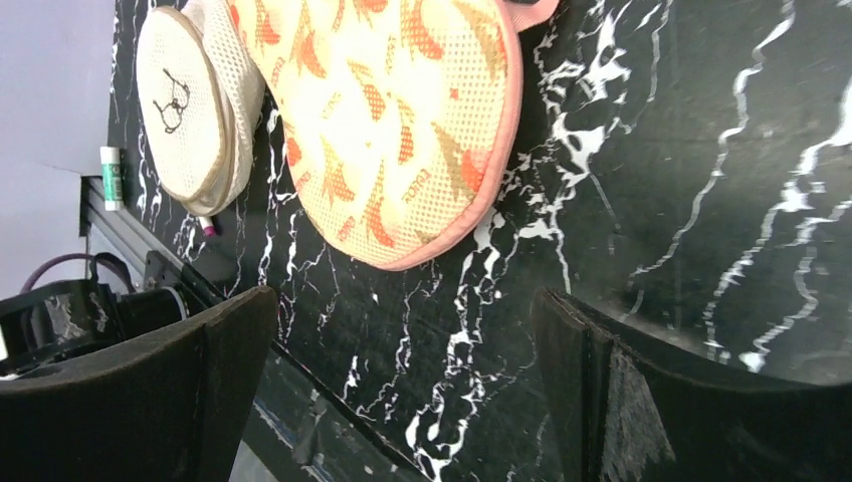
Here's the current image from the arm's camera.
Query: Relative to the pink strap located at (524,19), is the peanut-shaped peach-orange padded laundry bag located at (392,72) on the left or the right in the image?
Result: Left.
Query: Would 20 cm of travel straight ahead put the fingertips short of the peanut-shaped peach-orange padded laundry bag located at (392,72)? Answer yes or no.
Result: No.
